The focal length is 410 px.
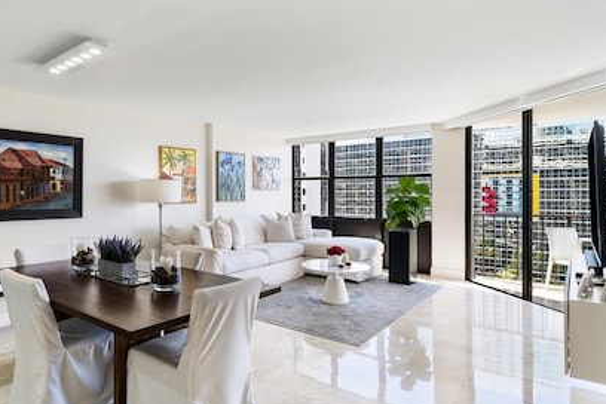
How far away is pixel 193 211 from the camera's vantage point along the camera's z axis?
19.3 ft

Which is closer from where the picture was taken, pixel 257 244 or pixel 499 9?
pixel 499 9

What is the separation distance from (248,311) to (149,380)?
626mm

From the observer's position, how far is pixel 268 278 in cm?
553

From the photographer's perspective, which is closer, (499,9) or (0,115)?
(499,9)

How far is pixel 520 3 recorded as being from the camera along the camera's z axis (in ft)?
8.20

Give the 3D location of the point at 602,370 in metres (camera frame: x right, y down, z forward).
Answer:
(1.43, 0.83, 2.25)

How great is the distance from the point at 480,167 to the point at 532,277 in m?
1.58

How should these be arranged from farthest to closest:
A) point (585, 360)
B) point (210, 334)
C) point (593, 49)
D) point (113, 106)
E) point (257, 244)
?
point (257, 244) → point (113, 106) → point (593, 49) → point (585, 360) → point (210, 334)

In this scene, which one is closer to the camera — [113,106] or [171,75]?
[171,75]

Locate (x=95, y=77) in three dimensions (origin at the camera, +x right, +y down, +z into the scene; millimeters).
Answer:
(-1881, -1122, 3416)

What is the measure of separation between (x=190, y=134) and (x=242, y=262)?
6.82ft

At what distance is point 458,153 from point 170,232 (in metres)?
4.24

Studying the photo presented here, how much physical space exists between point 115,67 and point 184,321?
7.66 ft

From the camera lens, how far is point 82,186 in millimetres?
4280

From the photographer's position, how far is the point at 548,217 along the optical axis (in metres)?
5.15

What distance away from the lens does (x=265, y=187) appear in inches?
285

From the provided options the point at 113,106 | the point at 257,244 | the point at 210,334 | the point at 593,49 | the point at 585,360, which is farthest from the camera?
the point at 257,244

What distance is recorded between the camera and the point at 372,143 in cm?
734

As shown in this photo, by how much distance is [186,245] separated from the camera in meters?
4.94

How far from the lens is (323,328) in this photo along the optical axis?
3.95 meters

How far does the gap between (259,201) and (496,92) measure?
153 inches

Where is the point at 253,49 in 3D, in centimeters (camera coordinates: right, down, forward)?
(-38, -111, 295)
